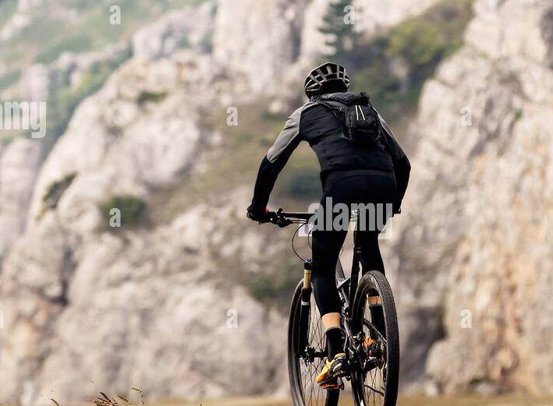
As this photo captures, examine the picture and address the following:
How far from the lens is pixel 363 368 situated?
10.2 metres

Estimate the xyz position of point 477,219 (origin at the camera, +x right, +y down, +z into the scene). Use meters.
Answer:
(13.48, 1.08, 68.24)

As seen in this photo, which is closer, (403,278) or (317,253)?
(317,253)

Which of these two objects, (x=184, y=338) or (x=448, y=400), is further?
(x=184, y=338)

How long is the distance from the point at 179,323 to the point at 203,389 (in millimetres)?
5350

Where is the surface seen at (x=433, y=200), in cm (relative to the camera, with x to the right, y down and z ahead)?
(1210, -19, 7888)

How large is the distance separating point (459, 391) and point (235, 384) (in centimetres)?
1717

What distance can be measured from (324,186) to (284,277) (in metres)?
65.9

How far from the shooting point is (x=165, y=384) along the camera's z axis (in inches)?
2909

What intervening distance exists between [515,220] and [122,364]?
31.4 meters

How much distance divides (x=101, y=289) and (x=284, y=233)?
14.9 m

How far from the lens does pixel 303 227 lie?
10993 millimetres

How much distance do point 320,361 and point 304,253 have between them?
201 ft

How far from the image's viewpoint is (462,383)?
62052mm

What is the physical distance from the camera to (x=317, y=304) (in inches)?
415

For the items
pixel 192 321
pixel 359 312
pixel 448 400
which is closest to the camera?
pixel 359 312

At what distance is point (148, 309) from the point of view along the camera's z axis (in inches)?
3049

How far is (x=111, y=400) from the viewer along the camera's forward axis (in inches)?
521

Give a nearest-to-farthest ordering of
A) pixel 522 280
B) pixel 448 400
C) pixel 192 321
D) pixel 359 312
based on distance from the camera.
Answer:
1. pixel 359 312
2. pixel 448 400
3. pixel 522 280
4. pixel 192 321

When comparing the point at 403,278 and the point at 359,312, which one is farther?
the point at 403,278

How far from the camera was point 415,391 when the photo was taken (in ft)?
205

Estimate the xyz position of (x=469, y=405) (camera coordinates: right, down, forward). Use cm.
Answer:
(590, 621, 3096)

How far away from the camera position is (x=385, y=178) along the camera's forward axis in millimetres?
10060
